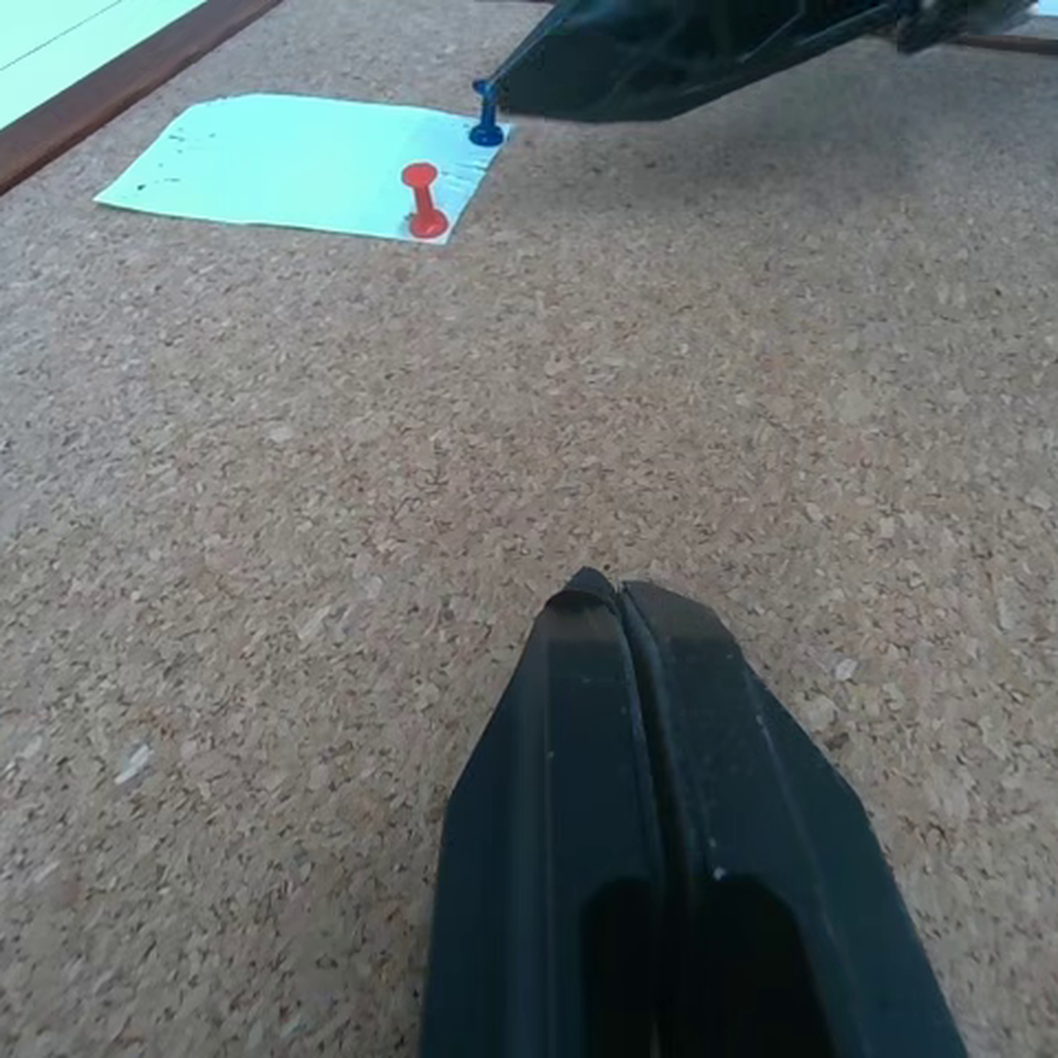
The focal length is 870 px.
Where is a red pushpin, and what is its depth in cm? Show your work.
Pixel: (428, 221)
Opposite edges: (415, 165), (431, 236)
Size in pixels = √((431 − 415)² + (236 − 165)²) = 73 px
Actual size ≈ 1.4 cm
Distance = focal length × actual size ÷ size in pixels = 870 × 1.4 ÷ 73 = 16.7 cm
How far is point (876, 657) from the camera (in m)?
0.102
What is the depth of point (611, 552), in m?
0.115
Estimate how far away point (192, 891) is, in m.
0.089
